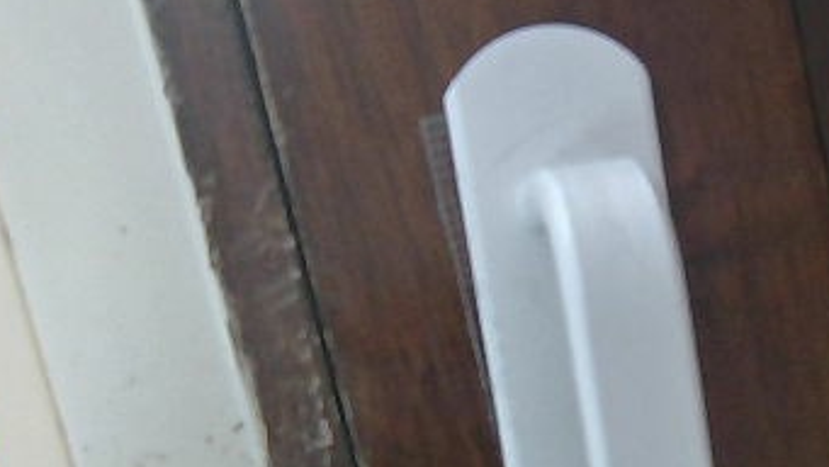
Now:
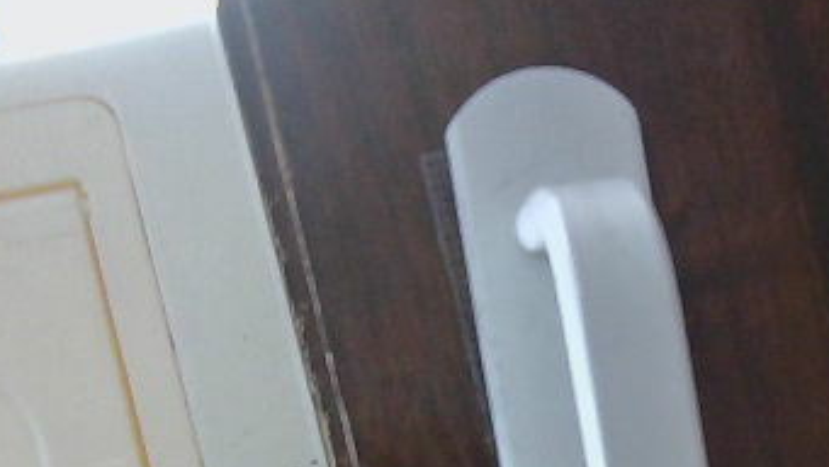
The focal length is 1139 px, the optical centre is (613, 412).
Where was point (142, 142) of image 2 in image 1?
out of view
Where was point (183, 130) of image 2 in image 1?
out of view
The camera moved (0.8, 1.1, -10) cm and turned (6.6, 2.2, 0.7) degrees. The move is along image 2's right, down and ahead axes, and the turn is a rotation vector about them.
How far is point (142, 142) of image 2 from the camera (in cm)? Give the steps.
In image 1: out of view, so can't triangulate
Estimated depth ≈ 26.6 cm
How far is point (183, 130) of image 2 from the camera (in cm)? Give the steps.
In image 1: out of view, so can't triangulate
Estimated depth ≈ 26.8 cm
